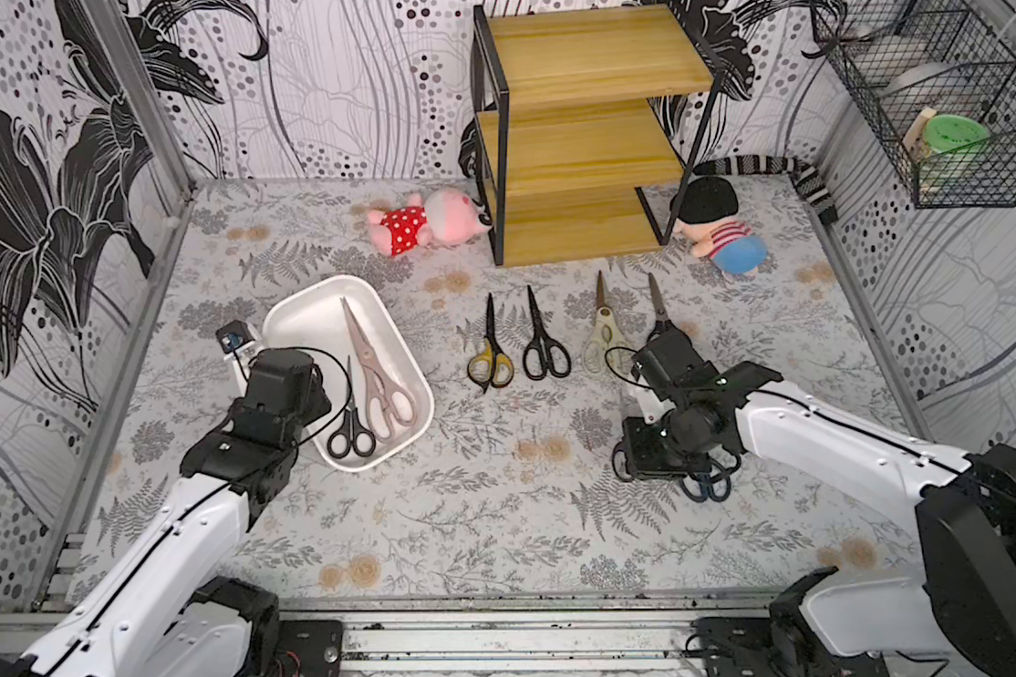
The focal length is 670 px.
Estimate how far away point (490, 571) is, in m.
0.813
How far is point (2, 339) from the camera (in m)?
0.806
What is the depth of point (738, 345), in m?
1.015
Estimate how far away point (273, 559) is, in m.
0.827
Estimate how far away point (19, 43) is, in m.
0.821
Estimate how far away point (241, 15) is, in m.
1.013
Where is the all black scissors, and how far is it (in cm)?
(544, 354), 100.1 cm
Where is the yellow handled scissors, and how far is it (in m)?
(493, 368), 0.980 m
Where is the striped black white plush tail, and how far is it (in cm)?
(812, 182), 122.8 cm
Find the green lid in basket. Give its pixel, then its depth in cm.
(943, 133), 81.2 cm
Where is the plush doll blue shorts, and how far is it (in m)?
(707, 208), 1.088 m
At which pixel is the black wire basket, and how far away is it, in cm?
(978, 101), 90.1 cm
